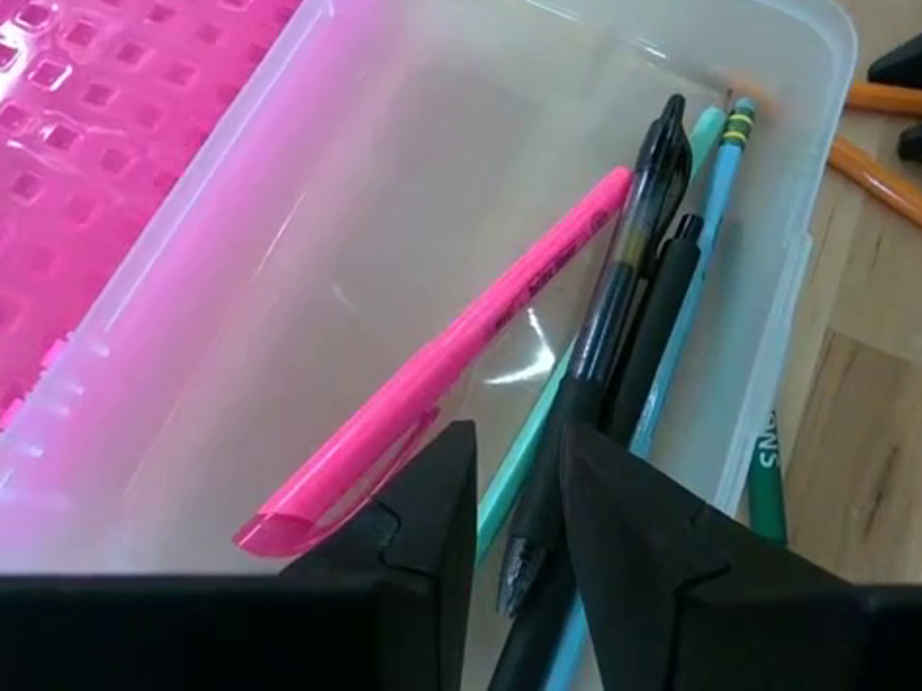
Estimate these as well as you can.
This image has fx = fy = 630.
Q: Would a rightward swipe starting at the pink marker located at (319, 497), as seen by the camera, head toward the black pen located at (662, 172)?
A) no
B) yes
A: B
Q: Is the black pen located at (662, 172) lost if only the right half of the frame is kept?
A) yes
B) no
A: B
Q: If this photo were flipped left-to-right, on which side would the pink marker located at (319, 497) appear, left or right?
A) left
B) right
A: B
Q: If you guide a person sharing the camera's view toward the light blue pencil located at (740, 125) by clock directions, with 12 straight ahead, is it closer to 3 o'clock or 9 o'clock?
A) 3 o'clock
B) 9 o'clock
A: A
